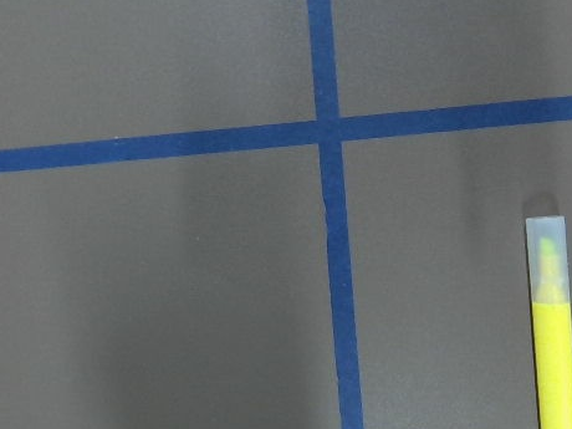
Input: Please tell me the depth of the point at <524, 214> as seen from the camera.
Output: 23.9cm
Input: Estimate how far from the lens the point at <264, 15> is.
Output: 25.1cm
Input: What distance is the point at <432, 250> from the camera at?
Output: 24.5cm
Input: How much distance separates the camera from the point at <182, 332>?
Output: 26.2cm
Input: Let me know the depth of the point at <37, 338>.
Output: 27.2cm
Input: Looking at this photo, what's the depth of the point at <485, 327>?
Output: 24.4cm
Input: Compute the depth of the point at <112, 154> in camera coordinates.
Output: 26.3cm
